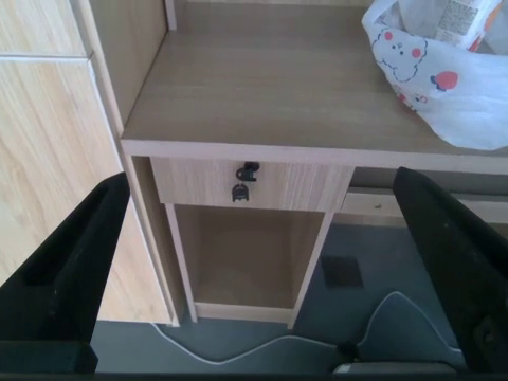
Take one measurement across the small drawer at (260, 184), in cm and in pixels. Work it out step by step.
Real size: about 29.1 cm
Opposite edges: (156, 180), (346, 189)
Size in the image = sqrt((346 - 156)^2 + (189 - 180)^2) = 190 px
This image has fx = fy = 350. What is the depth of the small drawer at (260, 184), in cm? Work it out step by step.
Depth = focal length * real size / size in the image = 350 * 29.1 / 190 = 53.6 cm
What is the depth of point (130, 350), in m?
0.960
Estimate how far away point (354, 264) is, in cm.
109.5
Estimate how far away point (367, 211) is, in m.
0.556
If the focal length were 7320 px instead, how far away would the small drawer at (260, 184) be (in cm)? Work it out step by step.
Depth = focal length * real size / size in the image = 7320 * 29.1 / 190 = 1121.1 cm
